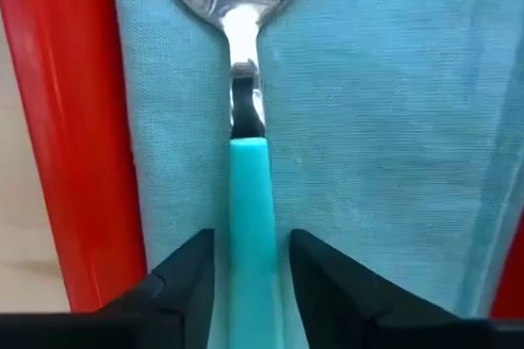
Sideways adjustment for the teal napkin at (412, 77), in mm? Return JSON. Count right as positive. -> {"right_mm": 41}
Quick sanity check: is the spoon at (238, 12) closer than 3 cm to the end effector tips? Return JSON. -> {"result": false}
